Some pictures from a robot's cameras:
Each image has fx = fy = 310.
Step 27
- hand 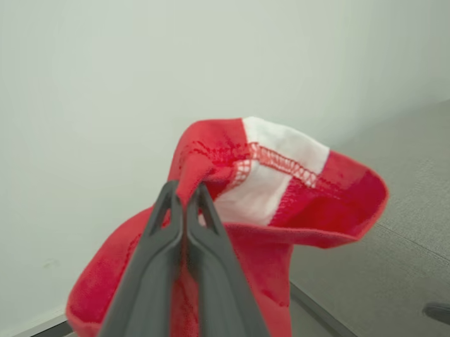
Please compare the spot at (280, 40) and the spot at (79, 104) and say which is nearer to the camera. The spot at (79, 104)
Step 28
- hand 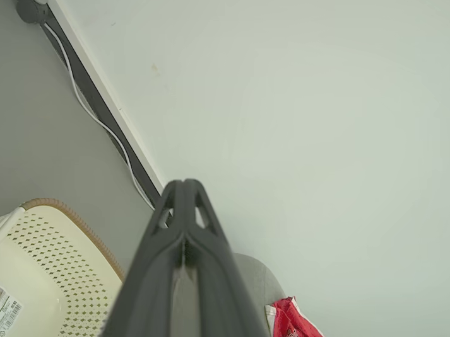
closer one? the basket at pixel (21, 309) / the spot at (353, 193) The basket at pixel (21, 309)
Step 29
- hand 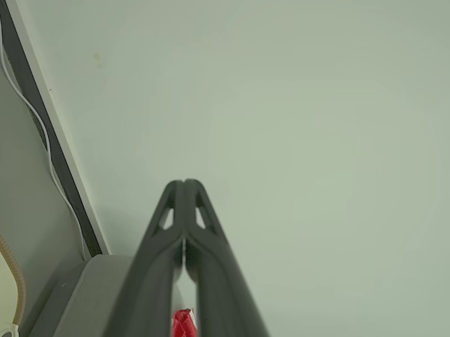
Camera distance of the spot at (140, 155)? Around 69.2 cm
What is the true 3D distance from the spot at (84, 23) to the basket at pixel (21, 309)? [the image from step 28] Around 51.4 cm
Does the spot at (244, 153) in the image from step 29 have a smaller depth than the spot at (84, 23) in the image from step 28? No
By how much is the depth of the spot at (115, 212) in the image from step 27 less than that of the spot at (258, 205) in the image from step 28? 19.6 cm
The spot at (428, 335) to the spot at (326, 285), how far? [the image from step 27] Around 15.3 cm
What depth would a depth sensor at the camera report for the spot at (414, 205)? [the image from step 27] Around 47.9 cm
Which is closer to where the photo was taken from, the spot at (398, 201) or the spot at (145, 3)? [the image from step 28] The spot at (145, 3)
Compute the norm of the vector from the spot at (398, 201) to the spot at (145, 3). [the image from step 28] Around 67.2 cm
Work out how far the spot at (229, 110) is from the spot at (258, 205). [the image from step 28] Around 27.6 cm
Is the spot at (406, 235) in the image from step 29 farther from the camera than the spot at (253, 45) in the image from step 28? Yes
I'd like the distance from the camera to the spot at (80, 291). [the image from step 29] Around 57.5 cm
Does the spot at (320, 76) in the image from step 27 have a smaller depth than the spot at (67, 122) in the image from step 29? No
